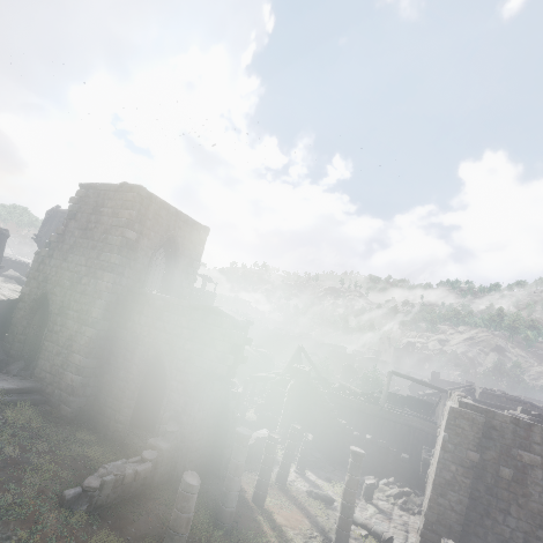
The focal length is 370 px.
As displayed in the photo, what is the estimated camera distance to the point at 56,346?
15888mm

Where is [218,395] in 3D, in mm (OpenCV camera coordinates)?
(-2410, 5545, 16259)

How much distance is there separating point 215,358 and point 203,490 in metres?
5.55

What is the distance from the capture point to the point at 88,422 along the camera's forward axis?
15461 mm

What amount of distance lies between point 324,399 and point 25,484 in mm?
21284

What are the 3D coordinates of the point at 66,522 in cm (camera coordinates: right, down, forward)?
(-543, 664, 932)

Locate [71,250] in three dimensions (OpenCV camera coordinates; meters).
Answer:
(-9.75, -0.98, 17.04)

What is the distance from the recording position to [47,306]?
1781 centimetres

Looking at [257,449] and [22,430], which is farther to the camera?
[257,449]

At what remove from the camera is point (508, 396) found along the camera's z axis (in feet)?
146

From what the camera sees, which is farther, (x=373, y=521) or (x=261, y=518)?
(x=373, y=521)

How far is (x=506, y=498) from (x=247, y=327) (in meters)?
12.2

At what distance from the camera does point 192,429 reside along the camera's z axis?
14.6 m

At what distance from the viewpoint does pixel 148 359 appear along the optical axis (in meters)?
15.1

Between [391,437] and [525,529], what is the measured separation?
1680 centimetres

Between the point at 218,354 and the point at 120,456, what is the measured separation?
5253mm

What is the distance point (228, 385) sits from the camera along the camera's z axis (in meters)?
17.0

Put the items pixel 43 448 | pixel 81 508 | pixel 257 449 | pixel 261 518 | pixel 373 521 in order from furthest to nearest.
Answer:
1. pixel 257 449
2. pixel 373 521
3. pixel 261 518
4. pixel 43 448
5. pixel 81 508

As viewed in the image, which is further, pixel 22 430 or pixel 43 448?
pixel 22 430

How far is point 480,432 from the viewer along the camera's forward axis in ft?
52.2

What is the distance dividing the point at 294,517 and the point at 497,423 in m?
9.34

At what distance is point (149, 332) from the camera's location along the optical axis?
1545 centimetres

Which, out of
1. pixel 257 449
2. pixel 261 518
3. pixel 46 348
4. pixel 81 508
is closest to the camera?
pixel 81 508
